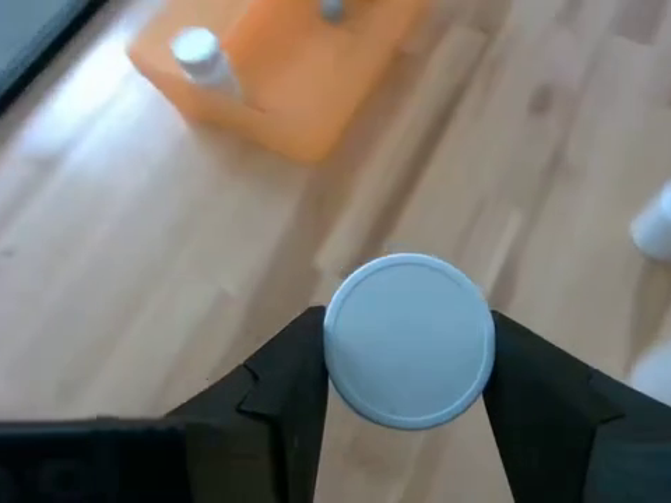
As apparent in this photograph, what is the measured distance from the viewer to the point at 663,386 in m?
0.240

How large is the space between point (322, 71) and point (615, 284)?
0.320m

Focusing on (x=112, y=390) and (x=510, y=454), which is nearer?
(x=510, y=454)

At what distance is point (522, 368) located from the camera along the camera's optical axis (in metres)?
0.078

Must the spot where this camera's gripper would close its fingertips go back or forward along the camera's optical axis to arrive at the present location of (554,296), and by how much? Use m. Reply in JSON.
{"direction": "forward", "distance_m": 0.218}

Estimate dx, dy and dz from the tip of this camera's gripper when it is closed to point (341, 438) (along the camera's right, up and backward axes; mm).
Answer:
(-13, -109, -203)

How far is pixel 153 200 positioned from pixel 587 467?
16.06 inches

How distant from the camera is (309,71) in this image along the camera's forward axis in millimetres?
441

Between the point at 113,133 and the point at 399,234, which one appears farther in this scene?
the point at 113,133

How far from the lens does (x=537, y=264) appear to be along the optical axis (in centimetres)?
33.7

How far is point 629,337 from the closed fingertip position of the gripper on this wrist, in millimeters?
280

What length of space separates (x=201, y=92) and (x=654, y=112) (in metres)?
0.389

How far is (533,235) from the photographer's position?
0.346m

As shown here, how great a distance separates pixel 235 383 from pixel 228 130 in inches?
15.44

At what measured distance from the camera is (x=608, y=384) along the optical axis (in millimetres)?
66

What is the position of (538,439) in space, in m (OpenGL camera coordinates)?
(0.034, -0.031, -0.072)

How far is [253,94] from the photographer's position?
0.440 metres

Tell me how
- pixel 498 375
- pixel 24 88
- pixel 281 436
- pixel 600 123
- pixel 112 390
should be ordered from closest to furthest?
1. pixel 281 436
2. pixel 498 375
3. pixel 112 390
4. pixel 600 123
5. pixel 24 88

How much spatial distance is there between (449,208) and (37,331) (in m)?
0.346

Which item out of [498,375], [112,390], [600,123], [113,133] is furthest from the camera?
[113,133]

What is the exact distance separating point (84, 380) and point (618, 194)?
1.454ft

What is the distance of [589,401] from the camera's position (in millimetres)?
61

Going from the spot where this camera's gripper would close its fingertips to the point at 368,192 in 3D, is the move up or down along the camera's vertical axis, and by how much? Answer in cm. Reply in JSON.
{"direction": "up", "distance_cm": 7.0}

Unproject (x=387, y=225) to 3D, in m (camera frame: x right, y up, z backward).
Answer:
(0.043, 0.021, -0.368)

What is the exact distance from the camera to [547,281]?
0.331 metres

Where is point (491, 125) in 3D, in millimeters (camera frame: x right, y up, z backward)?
(138, 112, -391)

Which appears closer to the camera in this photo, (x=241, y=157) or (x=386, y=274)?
(x=386, y=274)
